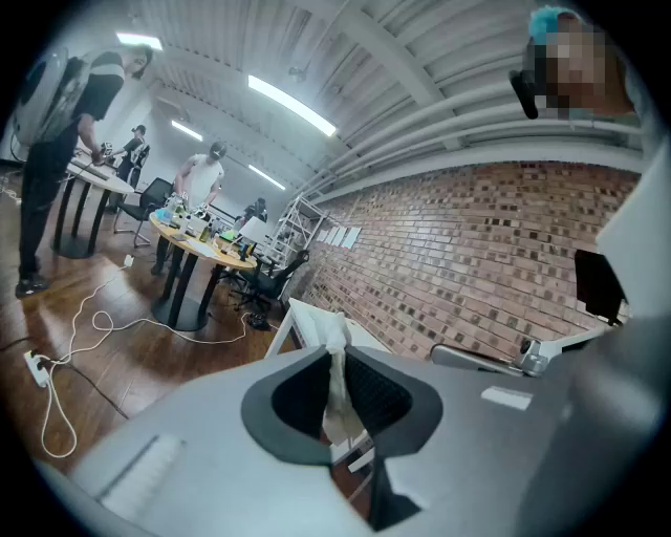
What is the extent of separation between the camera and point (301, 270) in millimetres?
2759

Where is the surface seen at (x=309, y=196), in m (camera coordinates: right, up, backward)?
(-0.759, 2.202, -4.658)

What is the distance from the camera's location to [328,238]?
2.456 meters

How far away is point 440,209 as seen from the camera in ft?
3.495

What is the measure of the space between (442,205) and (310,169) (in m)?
3.526

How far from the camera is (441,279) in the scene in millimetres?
862

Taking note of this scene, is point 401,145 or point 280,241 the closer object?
point 401,145

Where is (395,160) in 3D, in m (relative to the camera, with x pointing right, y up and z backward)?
(0.872, 1.502, -1.904)

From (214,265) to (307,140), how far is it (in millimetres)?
3031

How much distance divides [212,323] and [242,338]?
0.334 m

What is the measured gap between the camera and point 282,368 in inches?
2.82

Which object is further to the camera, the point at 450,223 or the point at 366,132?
the point at 366,132

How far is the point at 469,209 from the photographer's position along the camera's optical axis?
2.844ft

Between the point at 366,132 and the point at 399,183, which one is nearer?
the point at 399,183

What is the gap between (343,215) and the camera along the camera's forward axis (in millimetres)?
2434

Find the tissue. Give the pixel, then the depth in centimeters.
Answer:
(336, 388), 9.5 centimeters

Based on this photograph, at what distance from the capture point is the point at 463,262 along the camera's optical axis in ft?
2.583

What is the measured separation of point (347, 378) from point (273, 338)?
1856 mm
